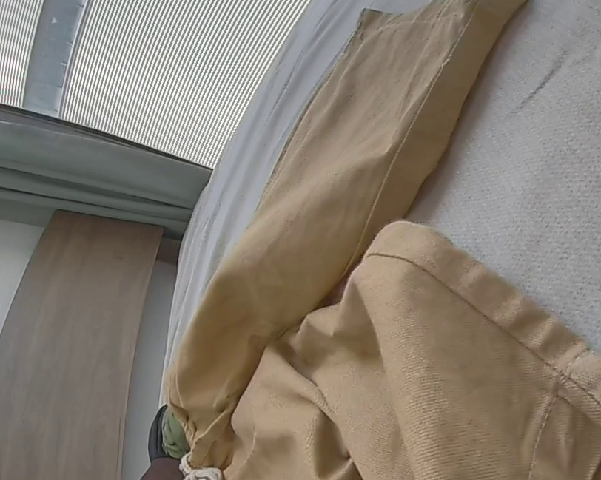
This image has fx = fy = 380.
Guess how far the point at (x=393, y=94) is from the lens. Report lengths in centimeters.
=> 22.6 cm.
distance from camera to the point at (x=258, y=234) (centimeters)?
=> 23.2 cm.
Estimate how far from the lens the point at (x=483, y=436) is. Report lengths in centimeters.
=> 7.4 cm.
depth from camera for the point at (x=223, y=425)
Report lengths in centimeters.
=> 30.4 cm.
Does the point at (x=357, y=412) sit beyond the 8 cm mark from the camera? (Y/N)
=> Y.
